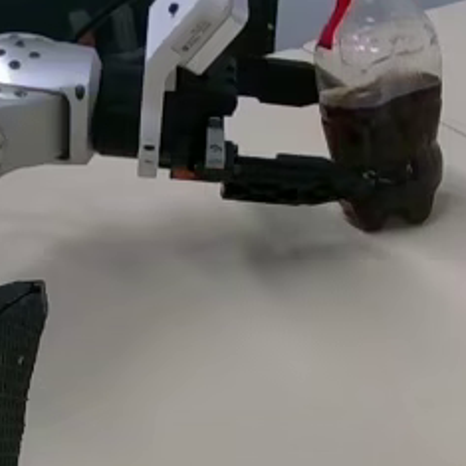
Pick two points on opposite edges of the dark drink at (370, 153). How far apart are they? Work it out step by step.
Physical size ≈ 5.8 cm
Endpoints: (333, 160), (437, 142)
Size in the image = √((437 − 333)² + (160 − 142)²) = 106 px
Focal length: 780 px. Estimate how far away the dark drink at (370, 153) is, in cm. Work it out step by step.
Distance = focal length × physical size ÷ size in the image = 780 × 5.8 ÷ 106 = 42.7 cm
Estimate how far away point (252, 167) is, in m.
0.406
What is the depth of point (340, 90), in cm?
39.1
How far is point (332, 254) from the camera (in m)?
0.431
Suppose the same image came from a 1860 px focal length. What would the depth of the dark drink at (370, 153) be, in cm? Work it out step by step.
Distance = focal length × physical size ÷ size in the image = 1860 × 5.8 ÷ 106 = 101.8 cm
